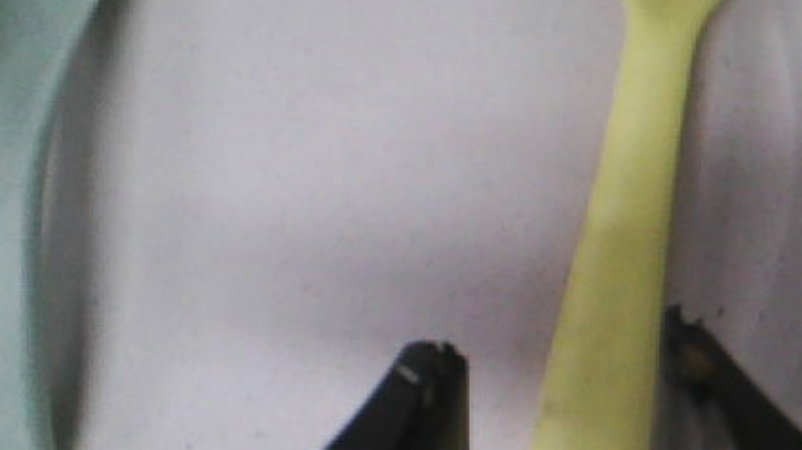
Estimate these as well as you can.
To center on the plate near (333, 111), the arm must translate left.
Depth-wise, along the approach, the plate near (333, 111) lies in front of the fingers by 2.7 inches.
